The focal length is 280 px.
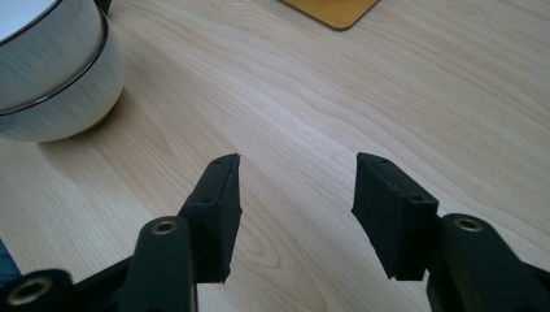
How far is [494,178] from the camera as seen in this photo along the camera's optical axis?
203 millimetres

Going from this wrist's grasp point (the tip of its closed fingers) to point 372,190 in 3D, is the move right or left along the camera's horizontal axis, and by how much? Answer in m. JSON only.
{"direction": "right", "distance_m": 0.021}

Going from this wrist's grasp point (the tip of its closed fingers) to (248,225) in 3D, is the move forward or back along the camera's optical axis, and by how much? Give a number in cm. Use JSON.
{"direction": "forward", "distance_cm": 8.3}

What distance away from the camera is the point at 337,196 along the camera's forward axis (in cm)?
20.1

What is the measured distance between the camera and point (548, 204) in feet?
0.63

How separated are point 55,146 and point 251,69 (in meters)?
0.18

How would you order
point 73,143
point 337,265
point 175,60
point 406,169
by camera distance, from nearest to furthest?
point 337,265, point 406,169, point 73,143, point 175,60

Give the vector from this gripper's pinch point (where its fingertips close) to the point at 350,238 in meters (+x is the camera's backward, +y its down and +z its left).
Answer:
(-0.076, 0.046, -0.043)

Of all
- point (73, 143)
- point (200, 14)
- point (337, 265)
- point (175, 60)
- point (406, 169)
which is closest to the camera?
point (337, 265)

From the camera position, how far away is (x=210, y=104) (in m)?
0.24

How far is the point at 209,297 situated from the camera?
6.92 inches

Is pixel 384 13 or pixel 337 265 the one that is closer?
pixel 337 265

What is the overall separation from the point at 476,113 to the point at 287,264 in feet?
0.64

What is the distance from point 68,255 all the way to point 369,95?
0.842 ft

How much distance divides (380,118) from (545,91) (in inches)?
5.63

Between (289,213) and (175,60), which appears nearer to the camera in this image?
(289,213)

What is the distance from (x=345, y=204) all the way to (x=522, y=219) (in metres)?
0.12

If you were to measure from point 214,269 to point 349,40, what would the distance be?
25.6 centimetres

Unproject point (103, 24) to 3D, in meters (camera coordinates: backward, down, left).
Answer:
(-0.195, -0.093, 0.119)

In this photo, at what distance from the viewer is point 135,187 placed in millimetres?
211

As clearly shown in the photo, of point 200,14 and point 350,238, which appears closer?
point 350,238

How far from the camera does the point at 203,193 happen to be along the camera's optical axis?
76 mm

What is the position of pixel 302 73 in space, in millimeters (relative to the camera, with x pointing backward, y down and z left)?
(-254, -75, -26)

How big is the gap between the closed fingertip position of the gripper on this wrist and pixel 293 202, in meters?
0.09

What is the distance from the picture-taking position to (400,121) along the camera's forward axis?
227 millimetres

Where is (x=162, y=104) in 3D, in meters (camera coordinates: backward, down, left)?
(-0.244, -0.045, 0.097)

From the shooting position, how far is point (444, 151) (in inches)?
8.44
